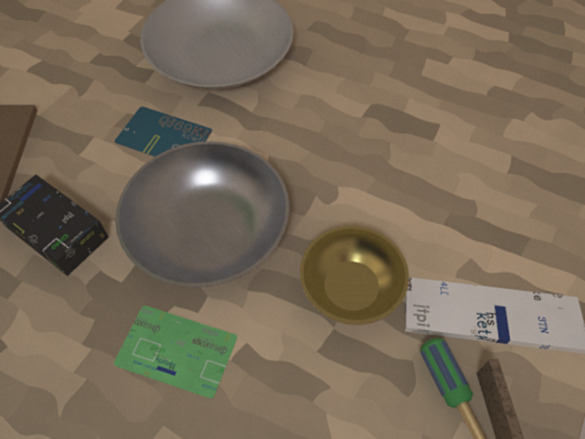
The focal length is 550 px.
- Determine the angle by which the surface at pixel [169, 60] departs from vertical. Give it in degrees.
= 57
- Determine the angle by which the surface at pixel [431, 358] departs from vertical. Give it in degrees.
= 38
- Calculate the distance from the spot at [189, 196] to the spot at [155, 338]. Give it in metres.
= 0.139
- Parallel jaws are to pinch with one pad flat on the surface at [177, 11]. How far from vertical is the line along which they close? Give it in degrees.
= 47
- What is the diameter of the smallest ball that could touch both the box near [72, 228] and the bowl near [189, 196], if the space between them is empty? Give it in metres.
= 0.018
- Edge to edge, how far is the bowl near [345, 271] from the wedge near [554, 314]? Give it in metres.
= 0.014
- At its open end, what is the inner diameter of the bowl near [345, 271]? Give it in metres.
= 0.083
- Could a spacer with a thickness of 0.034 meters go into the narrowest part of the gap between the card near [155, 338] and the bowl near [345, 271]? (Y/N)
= Y
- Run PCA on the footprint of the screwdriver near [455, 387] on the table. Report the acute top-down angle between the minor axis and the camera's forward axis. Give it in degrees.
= 70
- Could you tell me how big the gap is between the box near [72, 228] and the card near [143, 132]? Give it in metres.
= 0.081
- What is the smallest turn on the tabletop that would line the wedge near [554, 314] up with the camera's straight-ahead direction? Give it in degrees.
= 82
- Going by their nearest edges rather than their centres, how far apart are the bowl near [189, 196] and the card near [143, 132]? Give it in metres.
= 0.023
